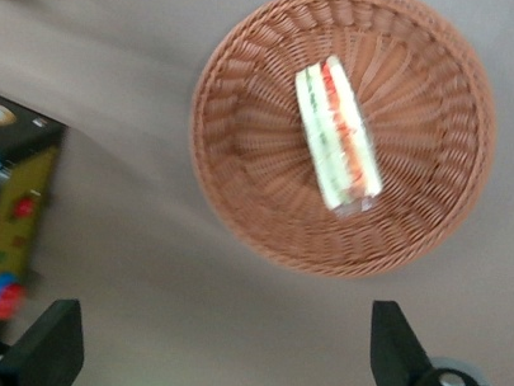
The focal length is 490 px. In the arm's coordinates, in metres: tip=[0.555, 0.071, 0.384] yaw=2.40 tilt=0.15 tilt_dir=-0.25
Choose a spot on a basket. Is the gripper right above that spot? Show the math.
Basket: at (418, 79)
Spot straight below the gripper: (299, 118)
Gap right in the picture ≈ 0.118 m
Gap up in the picture ≈ 0.042 m
Picture right, in the arm's axes = (cos(yaw), sin(yaw)) = (cos(2.40), sin(2.40)) = (-0.737, 0.675)
Picture up, in the arm's axes = (-sin(yaw), cos(yaw)) = (-0.675, -0.737)
Move = gap right × picture right + gap up × picture up = 0.118 × (-0.737, 0.675) + 0.042 × (-0.675, -0.737) = (-0.115, 0.049) m
Goal = tip + move = (0.555, 0.071) + (-0.115, 0.049) = (0.440, 0.120) m
Length of the move = √((-0.115)² + 0.049²) = 0.125 m
Lined up (within 0.02 m)? 0.125 ≥ 0.02, so no
